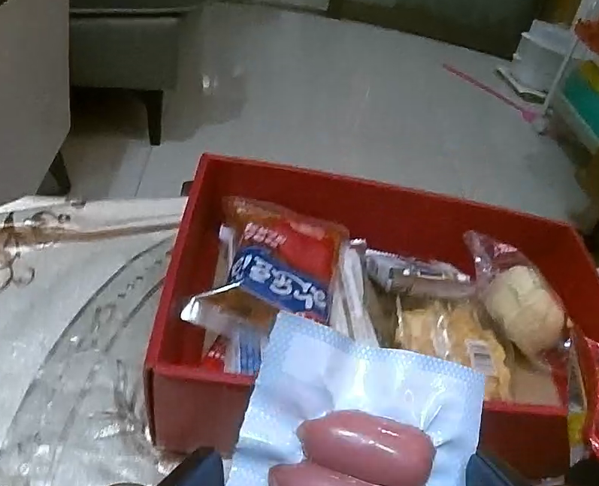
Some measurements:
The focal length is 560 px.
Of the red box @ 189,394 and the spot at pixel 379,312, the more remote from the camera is the spot at pixel 379,312.
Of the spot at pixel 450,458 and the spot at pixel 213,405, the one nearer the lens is the spot at pixel 450,458.
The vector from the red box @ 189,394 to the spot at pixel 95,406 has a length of 8.1 centimetres.
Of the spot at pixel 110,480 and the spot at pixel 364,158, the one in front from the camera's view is the spot at pixel 110,480.
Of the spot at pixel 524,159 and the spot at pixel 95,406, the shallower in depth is the spot at pixel 95,406.
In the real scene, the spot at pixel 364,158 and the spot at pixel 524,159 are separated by 43.0 centimetres, point to point.
